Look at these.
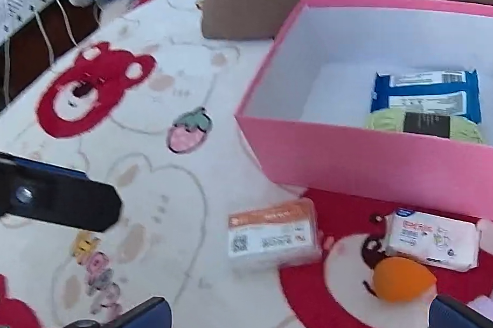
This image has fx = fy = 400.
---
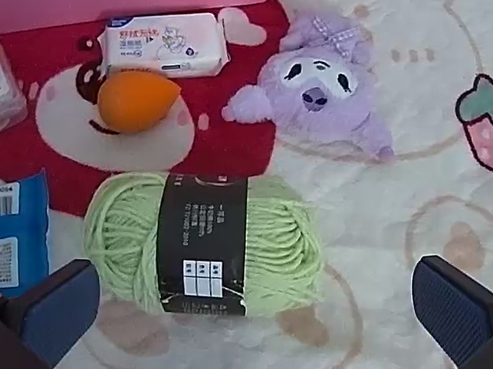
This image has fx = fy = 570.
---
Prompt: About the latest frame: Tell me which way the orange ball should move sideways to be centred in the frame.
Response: Right

